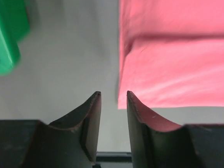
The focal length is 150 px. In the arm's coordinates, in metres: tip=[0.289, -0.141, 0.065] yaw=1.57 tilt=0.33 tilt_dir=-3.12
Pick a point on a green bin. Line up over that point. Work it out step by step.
Green bin: at (2, 40)
Going straight down, the gripper lands at: (114, 69)
Error right in the image ≈ -0.080 m
Error up in the image ≈ 0.060 m
Image right, in the arm's axes = (cos(yaw), sin(yaw)) = (cos(1.57), sin(1.57)) = (0.001, 1.000)
Image up, in the arm's axes = (-sin(yaw), cos(yaw)) = (-1.000, 0.001)
Move = error right × image right + error up × image up = -0.080 × (0.001, 1.000) + 0.060 × (-1.000, 0.001) = (-0.060, -0.080) m
New position = tip + move = (0.289, -0.141) + (-0.060, -0.080) = (0.229, -0.221) m
Distance to move = √((-0.060)² + (-0.080)²) = 0.100 m
Lined up before the move (within 0.02 m)? 0.100 ≥ 0.02, so no
